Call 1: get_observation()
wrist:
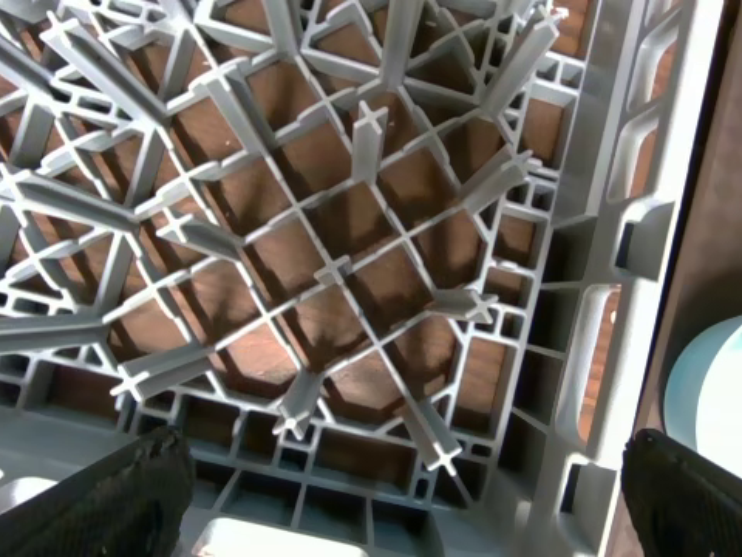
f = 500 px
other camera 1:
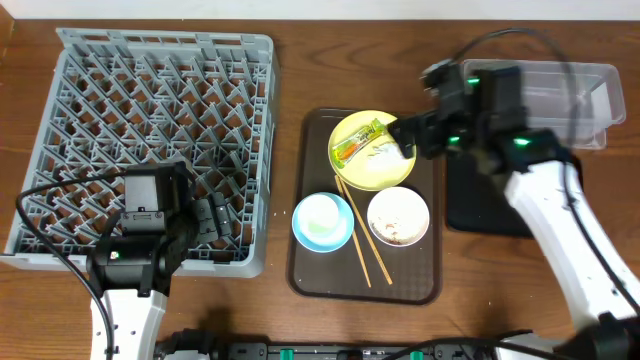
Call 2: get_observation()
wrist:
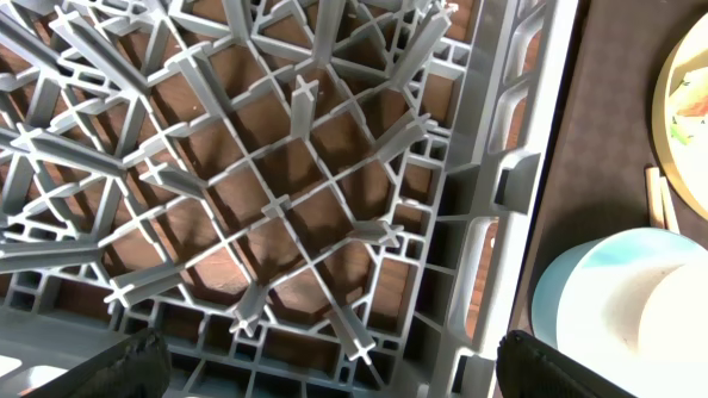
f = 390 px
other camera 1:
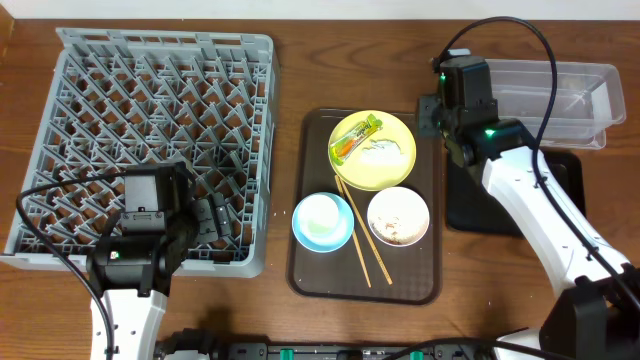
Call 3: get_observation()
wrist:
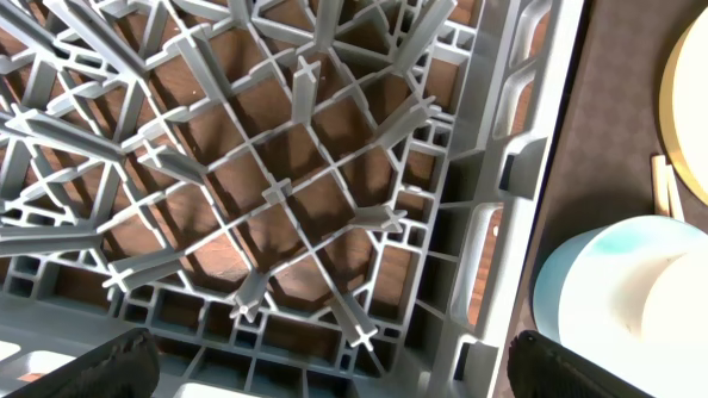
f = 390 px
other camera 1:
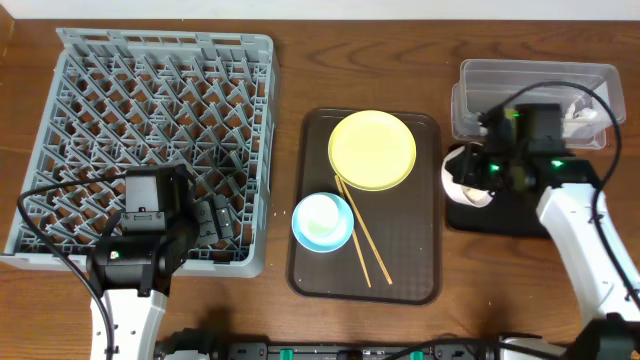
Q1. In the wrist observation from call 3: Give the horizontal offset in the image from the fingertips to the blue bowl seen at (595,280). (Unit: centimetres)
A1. The side-to-side move that centers the gripper on the blue bowl seen at (595,280) is 14.6cm right.

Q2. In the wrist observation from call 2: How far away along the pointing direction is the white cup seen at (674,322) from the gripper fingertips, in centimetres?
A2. Only counting the approach direction, the white cup seen at (674,322) is forward of the fingertip plane by 7.3cm.

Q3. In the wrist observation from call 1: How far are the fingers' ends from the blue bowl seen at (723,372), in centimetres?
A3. Measured from the fingertips, the blue bowl seen at (723,372) is 18.7cm away.

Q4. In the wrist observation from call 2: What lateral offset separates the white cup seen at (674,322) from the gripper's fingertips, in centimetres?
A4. Lining my fingers up with the white cup seen at (674,322) takes a sideways move of 16.7cm right.

